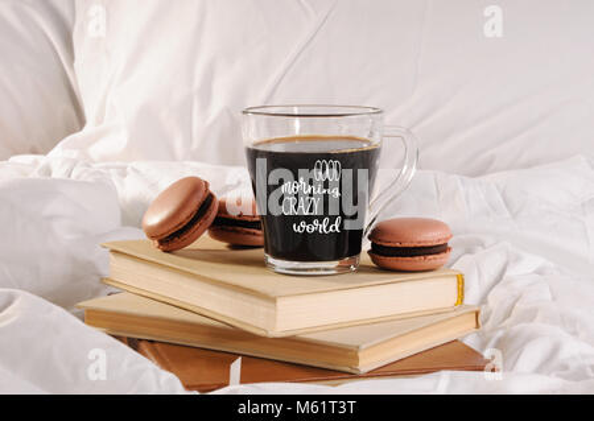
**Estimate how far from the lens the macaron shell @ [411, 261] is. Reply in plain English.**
From the viewpoint of this photo, the macaron shell @ [411, 261] is 70.6 centimetres away.

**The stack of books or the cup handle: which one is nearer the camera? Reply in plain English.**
For the stack of books versus the cup handle, closer to the camera is the stack of books.

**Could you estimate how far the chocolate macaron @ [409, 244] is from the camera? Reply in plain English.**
The chocolate macaron @ [409, 244] lies at roughly 70.4 centimetres from the camera.

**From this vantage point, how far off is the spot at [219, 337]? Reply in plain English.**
The picture puts the spot at [219, 337] at a depth of 68.4 centimetres.

